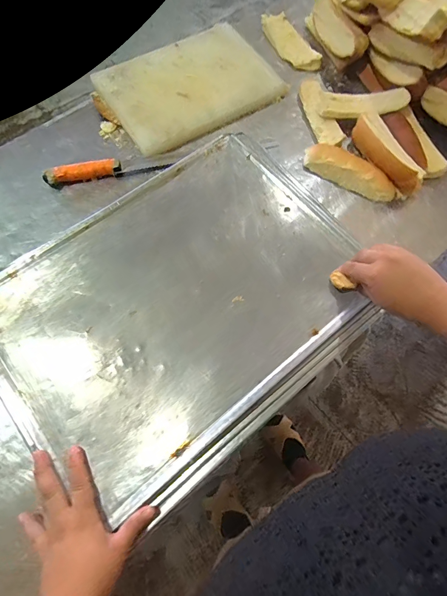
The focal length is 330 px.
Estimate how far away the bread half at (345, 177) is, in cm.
55.4
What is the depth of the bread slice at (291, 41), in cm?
66.4
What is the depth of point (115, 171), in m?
0.533
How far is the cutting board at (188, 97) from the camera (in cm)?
61.7
